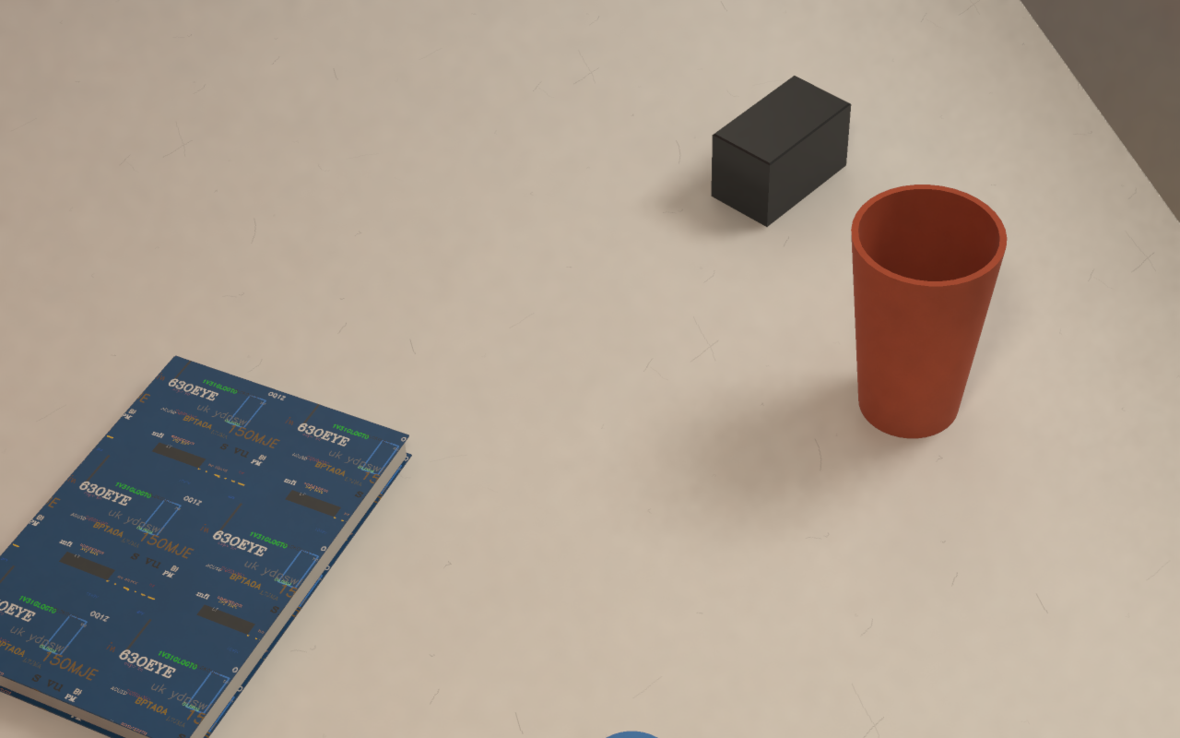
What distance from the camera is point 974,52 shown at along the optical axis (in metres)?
1.111

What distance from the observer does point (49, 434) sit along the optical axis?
0.925m

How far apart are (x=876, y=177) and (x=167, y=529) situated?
1.331 ft

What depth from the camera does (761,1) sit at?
3.775ft

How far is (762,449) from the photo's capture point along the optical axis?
0.906 meters

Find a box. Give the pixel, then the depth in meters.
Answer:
(780,150), 0.990 meters

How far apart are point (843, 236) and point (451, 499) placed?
0.252m

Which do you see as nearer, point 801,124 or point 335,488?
point 335,488

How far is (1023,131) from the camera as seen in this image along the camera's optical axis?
106.1cm

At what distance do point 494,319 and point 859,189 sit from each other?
20.4cm

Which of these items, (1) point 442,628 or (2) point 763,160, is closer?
(1) point 442,628

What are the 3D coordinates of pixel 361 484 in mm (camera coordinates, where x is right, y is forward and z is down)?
(-99, 879, 50)

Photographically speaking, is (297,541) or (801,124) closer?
(297,541)

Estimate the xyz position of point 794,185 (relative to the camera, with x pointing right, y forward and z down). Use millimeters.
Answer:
(102, 1012, -91)

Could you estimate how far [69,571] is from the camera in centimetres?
84.9

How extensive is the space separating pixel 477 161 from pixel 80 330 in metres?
0.222

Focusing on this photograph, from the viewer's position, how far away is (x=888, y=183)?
40.73 inches

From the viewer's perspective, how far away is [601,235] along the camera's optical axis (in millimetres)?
1012
